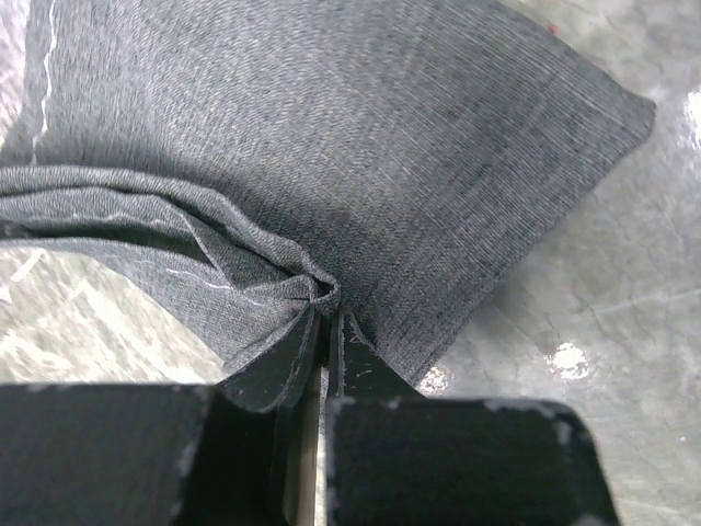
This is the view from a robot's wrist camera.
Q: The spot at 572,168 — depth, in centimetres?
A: 12.5 cm
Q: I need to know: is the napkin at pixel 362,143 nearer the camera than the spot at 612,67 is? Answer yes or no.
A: No
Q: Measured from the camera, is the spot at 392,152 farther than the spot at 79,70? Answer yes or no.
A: No
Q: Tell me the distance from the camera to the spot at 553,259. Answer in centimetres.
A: 13.7 cm
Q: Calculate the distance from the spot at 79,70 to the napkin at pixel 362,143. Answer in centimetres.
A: 15.8 cm
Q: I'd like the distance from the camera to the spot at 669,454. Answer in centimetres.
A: 13.6 cm
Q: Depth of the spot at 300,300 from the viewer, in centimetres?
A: 16.3 cm
